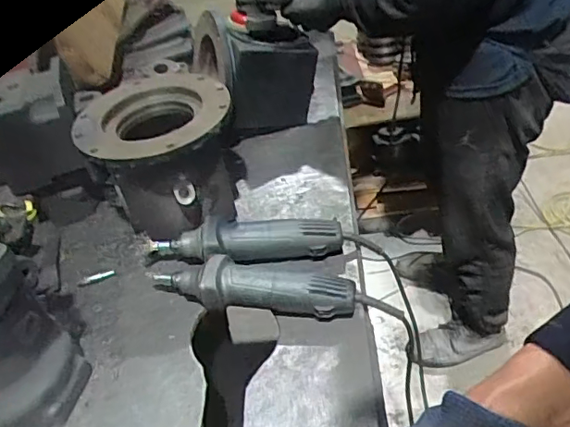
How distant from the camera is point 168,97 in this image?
2.782 feet

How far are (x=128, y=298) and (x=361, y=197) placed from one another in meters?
1.03

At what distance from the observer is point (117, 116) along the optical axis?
0.85 m

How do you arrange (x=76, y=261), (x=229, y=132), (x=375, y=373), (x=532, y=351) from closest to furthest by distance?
(x=532, y=351)
(x=375, y=373)
(x=76, y=261)
(x=229, y=132)

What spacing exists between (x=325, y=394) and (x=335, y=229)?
241 mm

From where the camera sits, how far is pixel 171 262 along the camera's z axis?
0.83 m

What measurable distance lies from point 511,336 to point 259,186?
85.3 cm

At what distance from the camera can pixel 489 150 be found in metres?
0.92

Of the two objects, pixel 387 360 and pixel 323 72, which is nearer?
pixel 323 72

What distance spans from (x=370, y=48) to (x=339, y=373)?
4.629 feet

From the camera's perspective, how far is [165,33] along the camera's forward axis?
1347 mm

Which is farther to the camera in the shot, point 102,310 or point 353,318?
point 102,310

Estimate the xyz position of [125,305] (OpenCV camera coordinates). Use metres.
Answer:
(-0.225, 0.130, 0.759)

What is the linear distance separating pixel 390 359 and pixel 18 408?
1.00 meters

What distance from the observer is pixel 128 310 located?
751mm

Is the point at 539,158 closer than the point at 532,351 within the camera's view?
No

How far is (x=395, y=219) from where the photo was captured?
66.71 inches

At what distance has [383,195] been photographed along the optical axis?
169.2 cm

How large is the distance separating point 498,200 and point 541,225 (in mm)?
660

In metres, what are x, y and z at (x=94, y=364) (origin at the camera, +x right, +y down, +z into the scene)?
(-0.248, 0.198, 0.702)

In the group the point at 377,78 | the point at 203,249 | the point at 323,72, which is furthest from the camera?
the point at 377,78

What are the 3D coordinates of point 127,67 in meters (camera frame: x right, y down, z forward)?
(-0.382, -0.353, 1.302)

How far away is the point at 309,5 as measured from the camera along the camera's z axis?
0.91 metres
